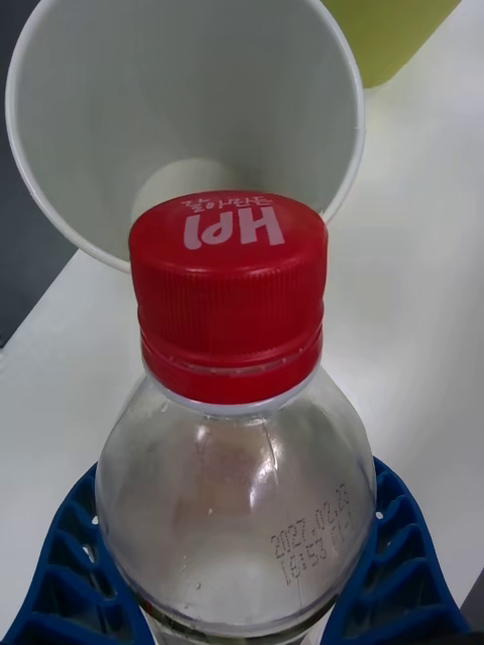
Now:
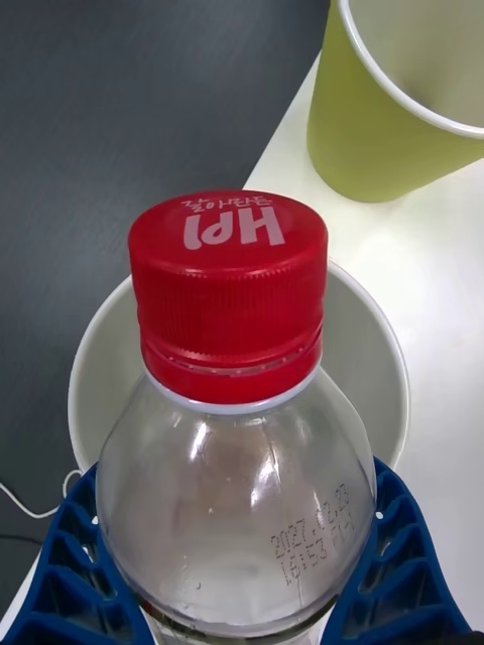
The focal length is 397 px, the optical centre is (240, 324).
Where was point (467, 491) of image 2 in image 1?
[423, 378]
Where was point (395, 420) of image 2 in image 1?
[351, 148]
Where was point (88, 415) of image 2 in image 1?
[30, 108]
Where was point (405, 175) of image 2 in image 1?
[382, 6]
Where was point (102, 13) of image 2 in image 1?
out of view
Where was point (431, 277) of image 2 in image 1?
[401, 163]
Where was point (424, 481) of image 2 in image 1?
[381, 363]
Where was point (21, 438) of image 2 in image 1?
out of view
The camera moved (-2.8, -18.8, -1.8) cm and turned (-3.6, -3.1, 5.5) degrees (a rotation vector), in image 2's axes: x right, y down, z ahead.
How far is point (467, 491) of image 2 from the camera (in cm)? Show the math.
Match in image 1: (423, 378)
Lens distortion: small
With the camera's turn undone = (423, 378) rotated by (3.6, 3.1, -5.5) degrees = (452, 335)
Shift in y = 335 - 491 = -156 px
Pixels from centre = 335 - 324 = 11 px
Depth = (focal length * move down - pixels from centre * move ahead) / shift = (397 * (-18.8) - 11 * (-1.8)) / (-156) = (-7463.6 - (-19.8)) / (-156) = -7443.8 / (-156) = 47.7 cm
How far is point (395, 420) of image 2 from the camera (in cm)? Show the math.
Match in image 1: (351, 148)
Lens distortion: small
With the camera's turn undone = (351, 148) rotated by (3.6, 3.1, -5.5) degrees = (359, 103)
Shift in y = 103 - 420 = -317 px
Pixels from centre = 103 - 324 = -221 px
Depth = (focal length * move down - pixels from centre * move ahead) / shift = (397 * (-18.8) - (-221) * (-1.8)) / (-317) = (-7463.6 - 397.8) / (-317) = -7861.4 / (-317) = 24.8 cm
